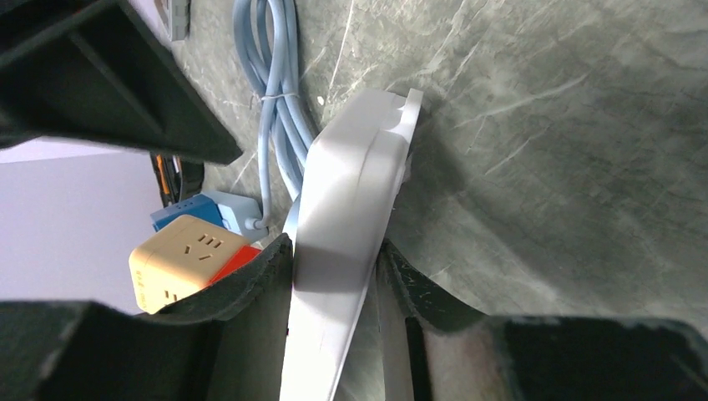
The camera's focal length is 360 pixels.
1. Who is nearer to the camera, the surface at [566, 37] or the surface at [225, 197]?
The surface at [566, 37].
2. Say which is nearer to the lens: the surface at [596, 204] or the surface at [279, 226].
The surface at [596, 204].
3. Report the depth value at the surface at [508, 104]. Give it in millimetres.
About 135mm.
